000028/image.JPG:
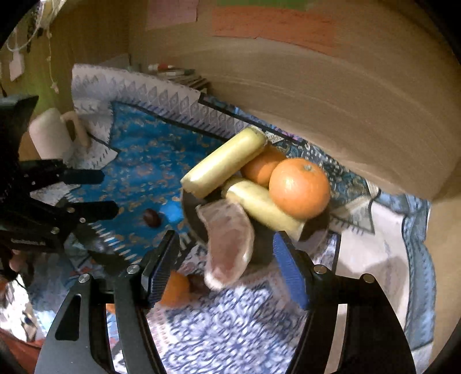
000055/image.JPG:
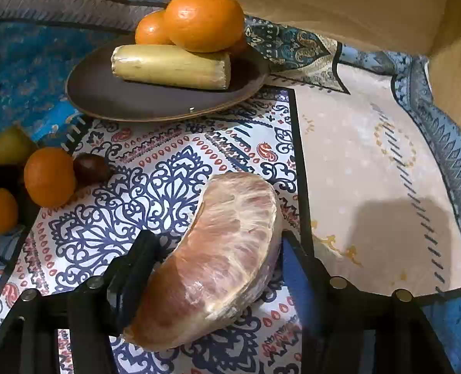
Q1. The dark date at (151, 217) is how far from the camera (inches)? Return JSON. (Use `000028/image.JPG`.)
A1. {"result_in": 7.8}

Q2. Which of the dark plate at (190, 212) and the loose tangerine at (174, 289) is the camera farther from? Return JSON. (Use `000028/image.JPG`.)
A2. {"result": "dark plate"}

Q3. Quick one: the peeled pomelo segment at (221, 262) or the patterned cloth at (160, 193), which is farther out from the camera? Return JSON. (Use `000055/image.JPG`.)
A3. {"result": "patterned cloth"}

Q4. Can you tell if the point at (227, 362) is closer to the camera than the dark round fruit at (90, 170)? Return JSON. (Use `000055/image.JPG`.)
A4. {"result": true}

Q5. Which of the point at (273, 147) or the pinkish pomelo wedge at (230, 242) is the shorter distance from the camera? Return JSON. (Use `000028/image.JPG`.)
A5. {"result": "pinkish pomelo wedge at (230, 242)"}

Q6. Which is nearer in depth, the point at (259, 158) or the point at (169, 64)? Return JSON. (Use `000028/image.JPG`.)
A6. {"result": "point at (259, 158)"}

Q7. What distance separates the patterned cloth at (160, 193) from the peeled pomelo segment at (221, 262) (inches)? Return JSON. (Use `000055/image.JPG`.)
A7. {"result_in": 2.5}

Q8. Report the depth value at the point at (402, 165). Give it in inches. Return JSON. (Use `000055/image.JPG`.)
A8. {"result_in": 6.9}

